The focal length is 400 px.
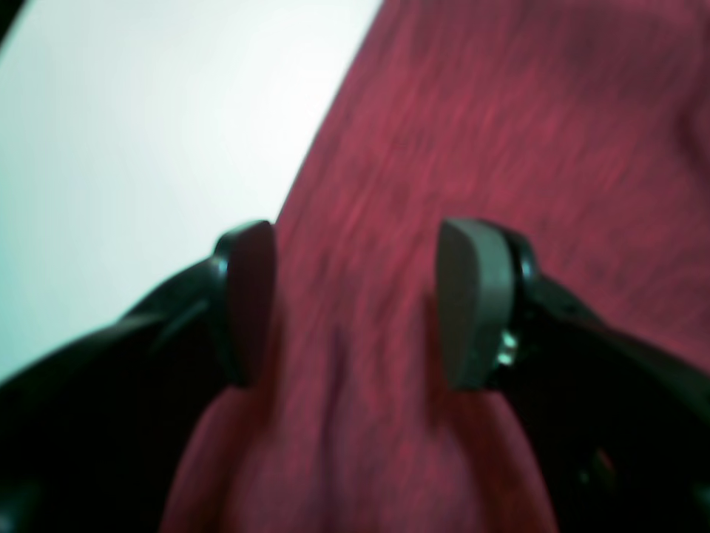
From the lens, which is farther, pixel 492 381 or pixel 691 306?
pixel 691 306

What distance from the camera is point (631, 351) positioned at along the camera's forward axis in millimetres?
61

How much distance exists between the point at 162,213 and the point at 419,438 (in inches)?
5.58

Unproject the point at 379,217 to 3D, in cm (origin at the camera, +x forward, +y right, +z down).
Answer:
(15.9, 1.0, -1.9)

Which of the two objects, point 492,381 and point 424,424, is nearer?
point 492,381

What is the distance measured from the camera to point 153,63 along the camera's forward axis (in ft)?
0.652

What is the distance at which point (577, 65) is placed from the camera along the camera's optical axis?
15.7cm

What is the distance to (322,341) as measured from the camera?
152mm

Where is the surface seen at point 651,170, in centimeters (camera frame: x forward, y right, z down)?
(14.2, 10.6, -3.4)

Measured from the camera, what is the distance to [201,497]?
14.6 cm

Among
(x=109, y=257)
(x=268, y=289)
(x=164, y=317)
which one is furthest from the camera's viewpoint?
(x=109, y=257)

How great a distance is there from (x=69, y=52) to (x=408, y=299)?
0.221m

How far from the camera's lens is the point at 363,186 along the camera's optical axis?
0.163m

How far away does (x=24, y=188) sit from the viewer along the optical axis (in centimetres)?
19.9

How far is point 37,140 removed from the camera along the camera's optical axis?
0.204m

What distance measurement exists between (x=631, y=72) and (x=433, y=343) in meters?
0.129

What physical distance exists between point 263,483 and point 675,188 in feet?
0.589

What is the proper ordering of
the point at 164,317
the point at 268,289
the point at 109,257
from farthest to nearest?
the point at 109,257
the point at 268,289
the point at 164,317

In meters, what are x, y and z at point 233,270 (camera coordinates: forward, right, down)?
(0.088, -0.026, 0.001)

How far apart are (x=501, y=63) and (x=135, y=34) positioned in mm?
180

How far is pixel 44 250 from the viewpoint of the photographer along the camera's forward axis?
188 millimetres

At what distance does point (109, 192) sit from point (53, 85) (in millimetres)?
76

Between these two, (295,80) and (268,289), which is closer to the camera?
(268,289)
